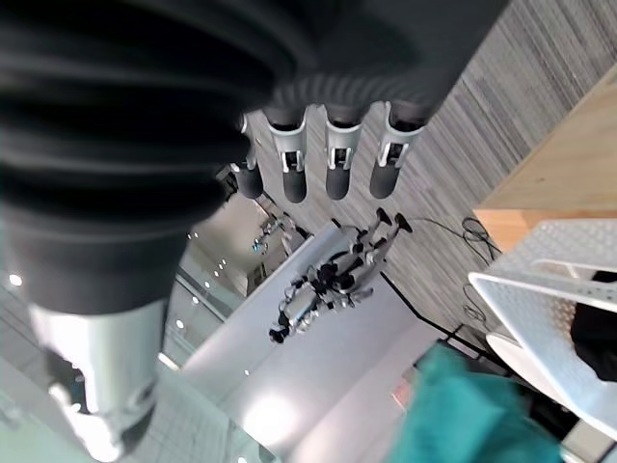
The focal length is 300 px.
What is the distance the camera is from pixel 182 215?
67mm

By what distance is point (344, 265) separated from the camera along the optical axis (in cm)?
143.4

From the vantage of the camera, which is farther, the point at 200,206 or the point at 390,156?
the point at 390,156

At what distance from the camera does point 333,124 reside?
139mm

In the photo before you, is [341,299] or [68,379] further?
[341,299]

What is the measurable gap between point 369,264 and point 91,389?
1.357 m

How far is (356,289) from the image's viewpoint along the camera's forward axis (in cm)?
140.5

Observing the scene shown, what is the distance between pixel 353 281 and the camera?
55.08 inches

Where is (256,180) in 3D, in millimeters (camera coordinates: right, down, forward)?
(-21, -37, 168)

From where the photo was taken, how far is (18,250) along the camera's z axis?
0.060 m

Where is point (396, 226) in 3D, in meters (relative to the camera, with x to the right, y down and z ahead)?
(0.460, -0.095, 1.361)

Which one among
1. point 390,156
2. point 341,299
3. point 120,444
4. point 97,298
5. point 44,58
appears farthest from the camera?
point 341,299

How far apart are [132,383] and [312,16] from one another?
0.105 metres

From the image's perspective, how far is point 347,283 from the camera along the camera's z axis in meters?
1.406

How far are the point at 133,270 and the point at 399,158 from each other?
132 mm

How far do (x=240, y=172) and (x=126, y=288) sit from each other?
0.312ft

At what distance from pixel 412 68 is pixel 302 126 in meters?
0.065

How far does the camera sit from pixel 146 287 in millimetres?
71

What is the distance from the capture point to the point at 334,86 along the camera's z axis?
95 millimetres

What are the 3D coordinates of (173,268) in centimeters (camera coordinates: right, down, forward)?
(-3.1, 0.5, 7.7)

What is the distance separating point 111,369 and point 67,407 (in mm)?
24

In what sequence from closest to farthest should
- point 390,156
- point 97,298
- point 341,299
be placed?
1. point 97,298
2. point 390,156
3. point 341,299
